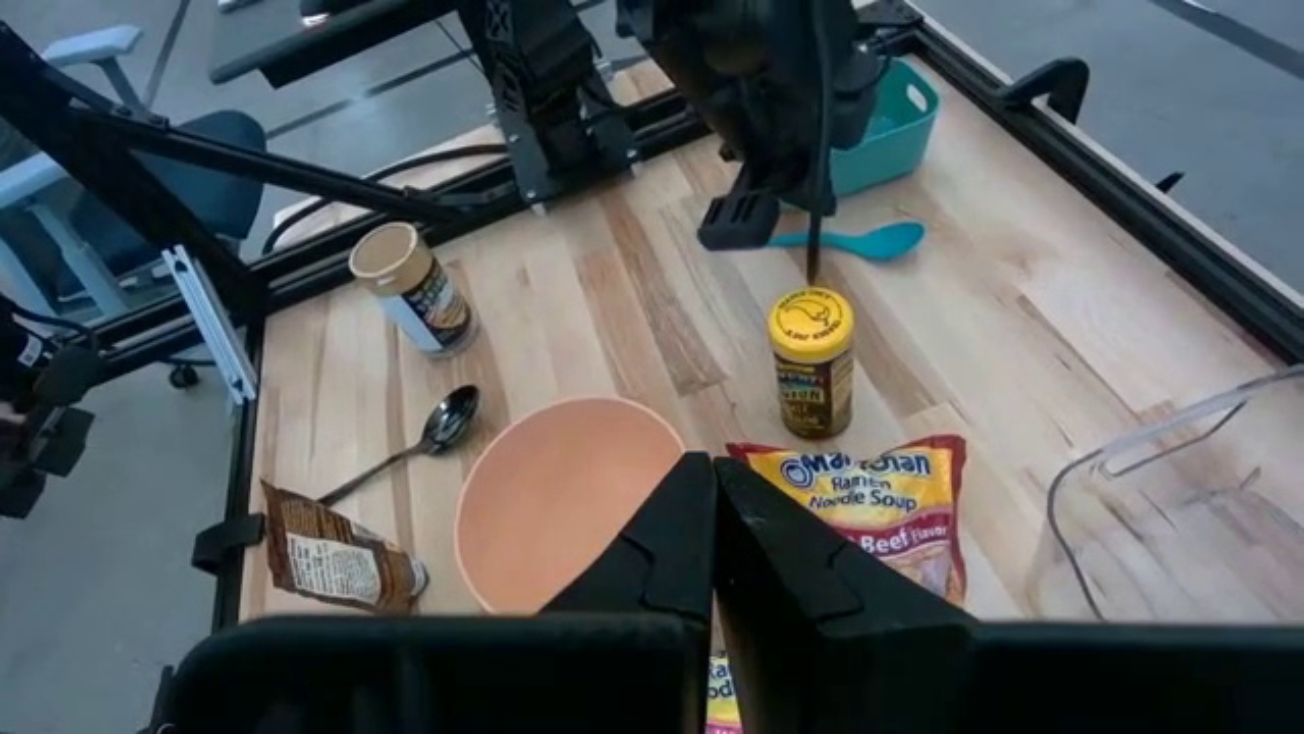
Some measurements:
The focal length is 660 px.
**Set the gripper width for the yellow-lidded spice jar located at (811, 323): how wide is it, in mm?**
45 millimeters

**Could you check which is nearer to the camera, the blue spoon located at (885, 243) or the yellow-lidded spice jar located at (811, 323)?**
The yellow-lidded spice jar

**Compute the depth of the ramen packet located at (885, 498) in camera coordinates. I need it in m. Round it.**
0.36 meters

